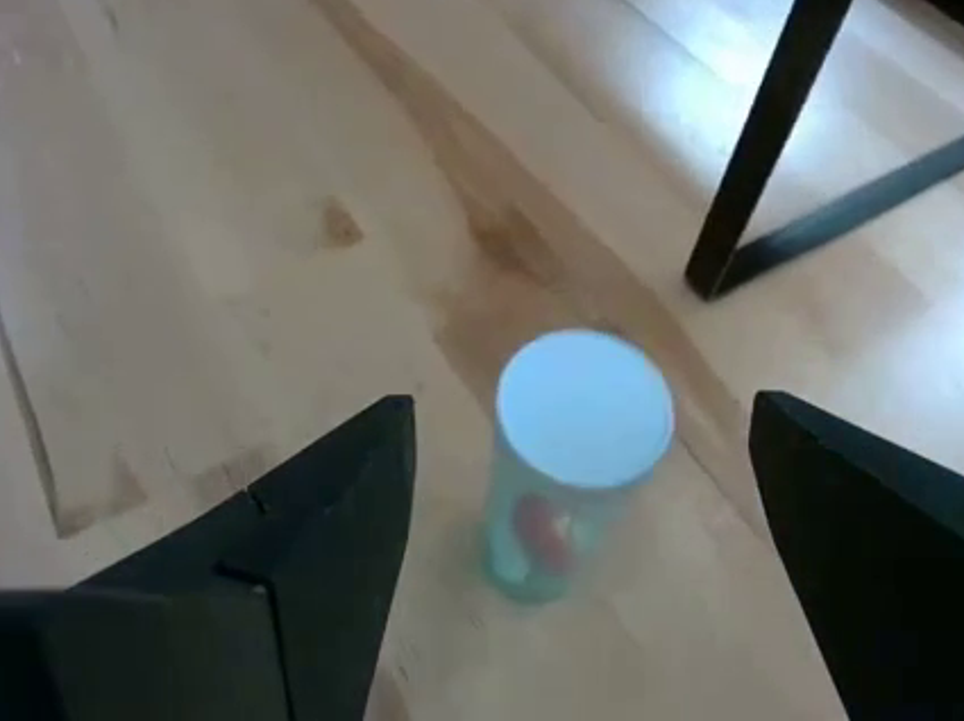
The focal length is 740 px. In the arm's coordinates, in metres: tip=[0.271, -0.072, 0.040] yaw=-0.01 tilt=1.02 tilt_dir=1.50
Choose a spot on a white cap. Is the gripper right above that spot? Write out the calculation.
White cap: at (584, 395)
Going straight down, the gripper lands at: (601, 434)
Offset right in the image ≈ -0.003 m
Offset up in the image ≈ 0.003 m
Image right, in the arm's axes = (cos(yaw), sin(yaw)) = (cos(-0.01), sin(-0.01)) = (1.000, -0.010)
Image up, in the arm's axes = (-sin(yaw), cos(yaw)) = (0.010, 1.000)
Move = offset right × image right + offset up × image up = -0.003 × (1.000, -0.010) + 0.003 × (0.010, 1.000) = (-0.003, 0.003) m
Goal = tip + move = (0.271, -0.072) + (-0.003, 0.003) = (0.268, -0.069) m
Length of the move = √((-0.003)² + 0.003²) = 0.004 m
Lined up (within 0.02 m)? 0.004 < 0.02, so yes
